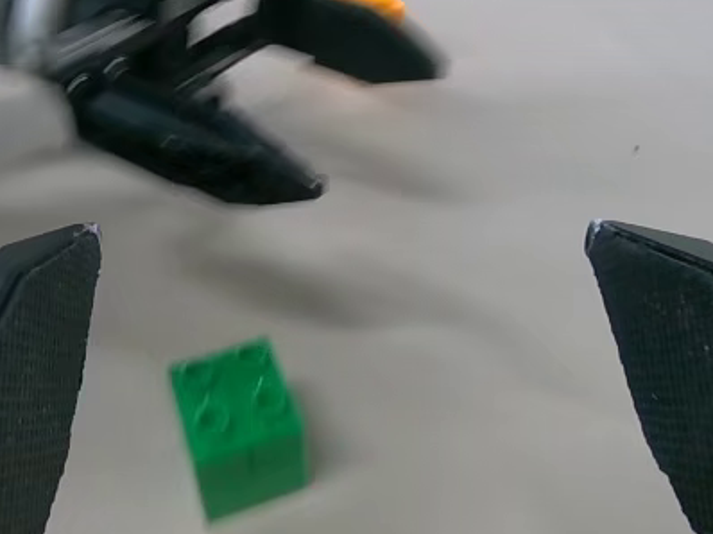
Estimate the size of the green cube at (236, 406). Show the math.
Real size ≈ 4.4 cm
Edges: (220, 351), (263, 501)
Apparent size = √((263 − 220)² + (501 − 351)²) = 156 px
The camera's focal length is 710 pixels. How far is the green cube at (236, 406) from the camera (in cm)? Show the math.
Distance = focal length × real size / apparent size = 710 × 4.4 / 156 = 20.0 cm
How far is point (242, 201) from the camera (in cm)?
21.2
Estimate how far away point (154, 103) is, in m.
0.212
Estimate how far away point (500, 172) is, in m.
0.299
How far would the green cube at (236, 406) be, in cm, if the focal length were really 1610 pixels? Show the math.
Distance = focal length × real size / apparent size = 1610 × 4.4 / 156 = 45.4 cm
